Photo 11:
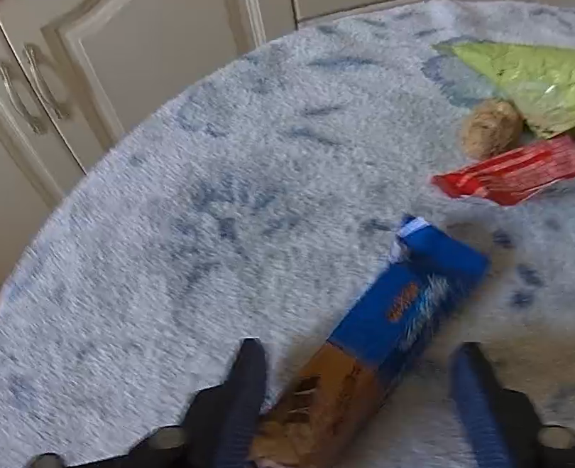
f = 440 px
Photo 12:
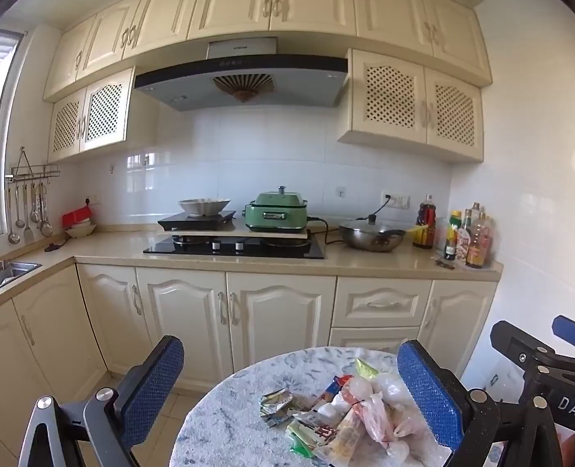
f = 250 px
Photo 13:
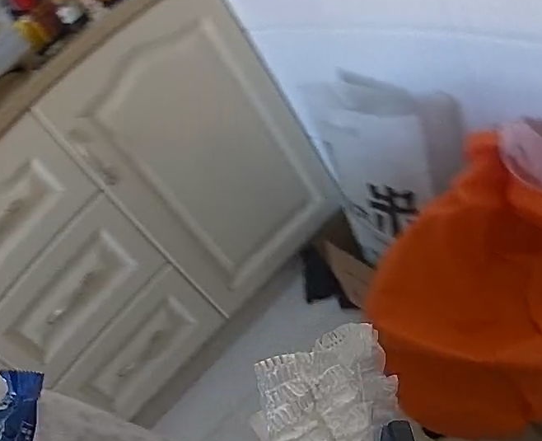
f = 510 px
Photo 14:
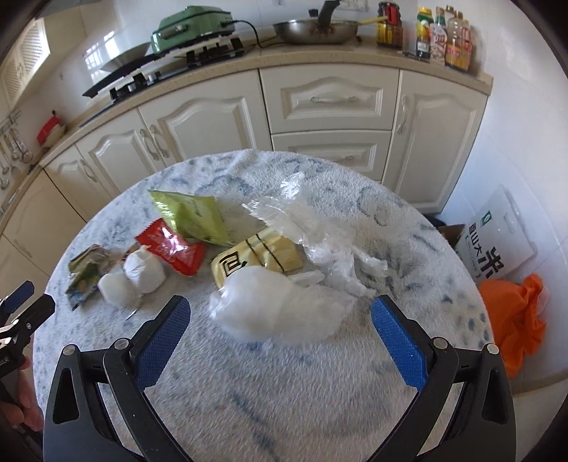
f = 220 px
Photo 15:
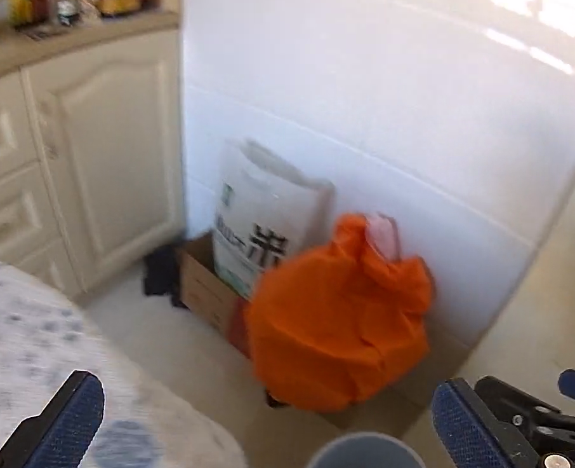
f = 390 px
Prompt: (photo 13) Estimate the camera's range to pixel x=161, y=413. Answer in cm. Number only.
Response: 115.3

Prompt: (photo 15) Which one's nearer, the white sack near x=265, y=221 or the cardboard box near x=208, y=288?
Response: white sack

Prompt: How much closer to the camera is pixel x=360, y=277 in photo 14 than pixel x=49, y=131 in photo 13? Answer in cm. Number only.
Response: 69.2

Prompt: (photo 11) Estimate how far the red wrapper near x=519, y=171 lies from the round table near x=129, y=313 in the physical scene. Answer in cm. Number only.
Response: 15.1

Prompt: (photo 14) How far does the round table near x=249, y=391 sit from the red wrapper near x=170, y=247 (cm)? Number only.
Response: 13.4

